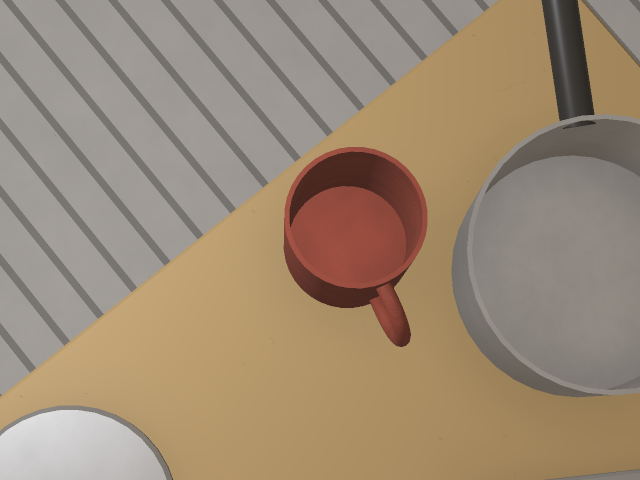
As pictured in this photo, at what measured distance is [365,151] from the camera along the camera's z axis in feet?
2.631

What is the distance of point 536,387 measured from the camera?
0.874 metres

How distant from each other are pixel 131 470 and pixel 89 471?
2.7 cm

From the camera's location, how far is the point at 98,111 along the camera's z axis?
154.7 centimetres

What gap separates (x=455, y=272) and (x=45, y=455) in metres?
0.287

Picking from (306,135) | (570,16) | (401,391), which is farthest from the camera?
(306,135)

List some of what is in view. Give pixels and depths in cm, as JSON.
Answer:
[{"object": "mug", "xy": [355, 232], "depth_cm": 90.1}]

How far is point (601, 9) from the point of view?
158.3cm

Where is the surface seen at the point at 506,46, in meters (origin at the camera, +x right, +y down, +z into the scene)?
(0.128, -0.132, 0.928)

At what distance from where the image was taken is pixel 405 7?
62.07 inches

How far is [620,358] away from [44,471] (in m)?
0.381

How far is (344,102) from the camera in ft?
5.107

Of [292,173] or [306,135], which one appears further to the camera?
[306,135]

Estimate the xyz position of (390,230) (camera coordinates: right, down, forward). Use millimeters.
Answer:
(47, -6, 902)

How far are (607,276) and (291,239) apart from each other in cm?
23.6

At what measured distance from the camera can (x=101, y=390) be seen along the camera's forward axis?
0.884 metres

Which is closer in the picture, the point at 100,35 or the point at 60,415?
the point at 60,415

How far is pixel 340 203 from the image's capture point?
90.3cm
